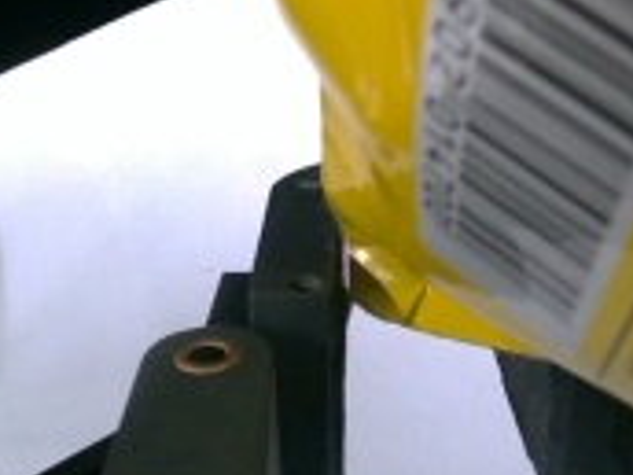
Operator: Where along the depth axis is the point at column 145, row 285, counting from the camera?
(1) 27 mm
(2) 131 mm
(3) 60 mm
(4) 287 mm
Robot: (4) 287 mm
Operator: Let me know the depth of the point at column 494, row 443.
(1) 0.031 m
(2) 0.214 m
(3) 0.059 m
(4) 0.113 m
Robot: (2) 0.214 m
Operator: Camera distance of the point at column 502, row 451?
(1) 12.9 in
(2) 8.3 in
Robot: (2) 8.3 in
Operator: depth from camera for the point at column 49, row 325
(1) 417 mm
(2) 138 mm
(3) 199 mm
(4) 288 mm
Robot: (4) 288 mm
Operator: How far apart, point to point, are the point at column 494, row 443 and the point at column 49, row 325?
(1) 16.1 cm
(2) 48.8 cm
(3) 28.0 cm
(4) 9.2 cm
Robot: (1) 16.1 cm
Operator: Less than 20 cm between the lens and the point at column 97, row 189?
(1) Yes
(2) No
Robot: (2) No
